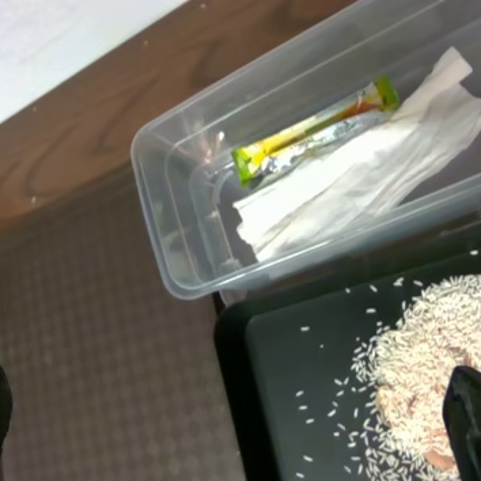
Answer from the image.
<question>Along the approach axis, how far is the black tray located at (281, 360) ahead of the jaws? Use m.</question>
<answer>about 0.210 m</answer>
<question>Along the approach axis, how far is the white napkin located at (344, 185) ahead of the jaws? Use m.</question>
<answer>about 0.257 m</answer>
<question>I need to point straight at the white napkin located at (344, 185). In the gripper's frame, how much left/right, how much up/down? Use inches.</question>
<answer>3.6 in to the right / 1.2 in down</answer>
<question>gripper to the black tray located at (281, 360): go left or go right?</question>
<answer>right</answer>
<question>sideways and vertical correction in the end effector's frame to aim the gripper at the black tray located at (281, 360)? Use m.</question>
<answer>0.047 m to the right / 0.161 m down</answer>
